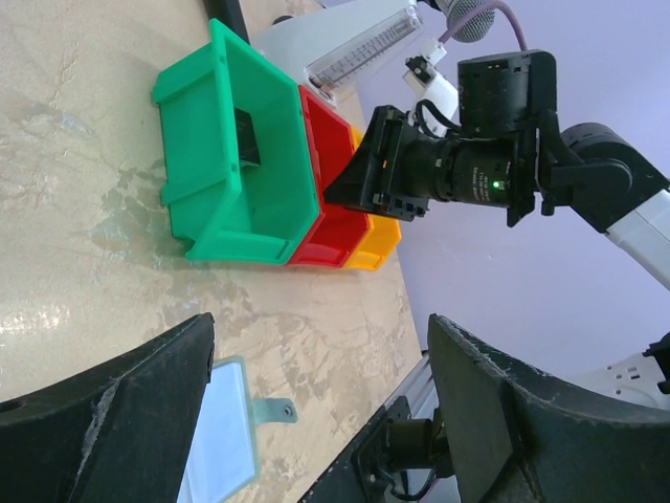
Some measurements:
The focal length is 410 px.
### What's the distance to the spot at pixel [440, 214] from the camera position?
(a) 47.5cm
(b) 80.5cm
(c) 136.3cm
(b) 80.5cm

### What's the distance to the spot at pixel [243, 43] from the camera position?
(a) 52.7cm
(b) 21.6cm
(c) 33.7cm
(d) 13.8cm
(c) 33.7cm

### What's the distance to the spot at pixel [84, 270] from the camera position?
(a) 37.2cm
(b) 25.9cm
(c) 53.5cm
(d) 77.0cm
(b) 25.9cm

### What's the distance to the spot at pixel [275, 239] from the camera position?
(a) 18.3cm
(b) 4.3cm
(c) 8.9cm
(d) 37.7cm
(d) 37.7cm

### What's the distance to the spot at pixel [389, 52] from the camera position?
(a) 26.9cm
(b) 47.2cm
(b) 47.2cm

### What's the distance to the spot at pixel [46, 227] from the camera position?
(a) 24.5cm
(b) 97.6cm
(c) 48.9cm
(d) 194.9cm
(a) 24.5cm

